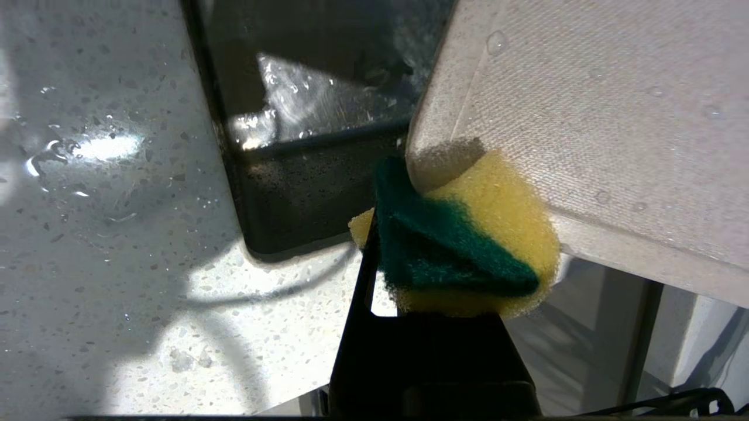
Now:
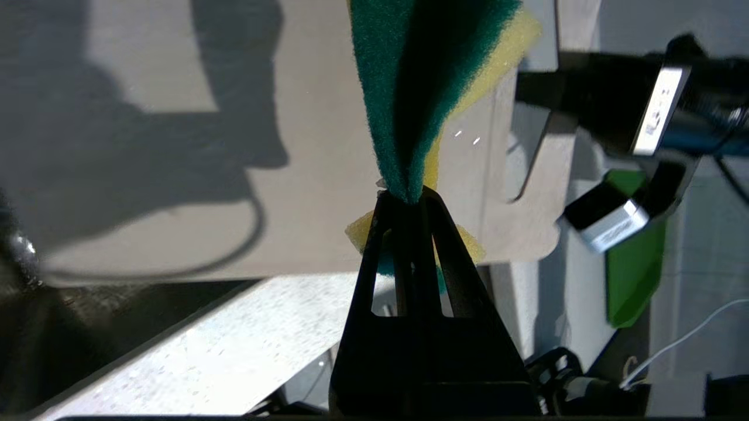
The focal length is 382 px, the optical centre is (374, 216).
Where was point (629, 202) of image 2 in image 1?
out of view
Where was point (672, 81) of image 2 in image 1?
out of view
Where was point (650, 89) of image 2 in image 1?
out of view
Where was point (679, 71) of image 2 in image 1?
out of view
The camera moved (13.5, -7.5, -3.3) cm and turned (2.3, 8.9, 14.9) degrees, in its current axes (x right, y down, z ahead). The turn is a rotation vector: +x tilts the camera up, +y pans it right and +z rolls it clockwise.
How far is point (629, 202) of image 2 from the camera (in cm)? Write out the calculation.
Match in image 1: out of view, so can't triangulate
Estimated depth ≈ 23.9 cm
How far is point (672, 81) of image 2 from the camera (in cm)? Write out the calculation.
Match in image 1: out of view, so can't triangulate
Estimated depth ≈ 18.0 cm
